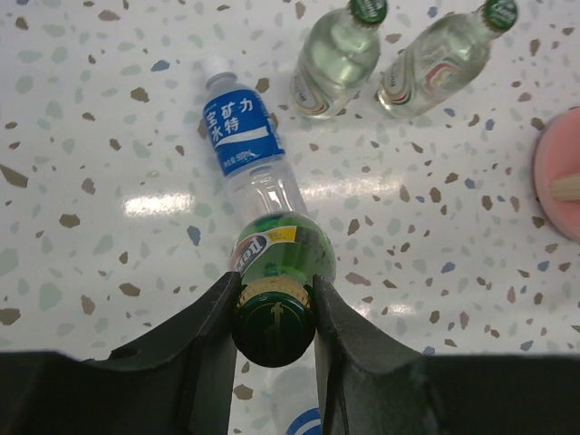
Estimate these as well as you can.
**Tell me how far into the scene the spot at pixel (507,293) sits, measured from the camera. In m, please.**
0.436 metres.

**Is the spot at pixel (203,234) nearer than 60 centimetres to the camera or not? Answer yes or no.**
Yes.

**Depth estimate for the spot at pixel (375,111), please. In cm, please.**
41.6 centimetres.

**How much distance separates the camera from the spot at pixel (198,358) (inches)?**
3.1 inches.

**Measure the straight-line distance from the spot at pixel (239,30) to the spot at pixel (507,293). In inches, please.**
17.6 inches.

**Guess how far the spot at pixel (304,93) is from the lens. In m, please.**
0.339 metres.

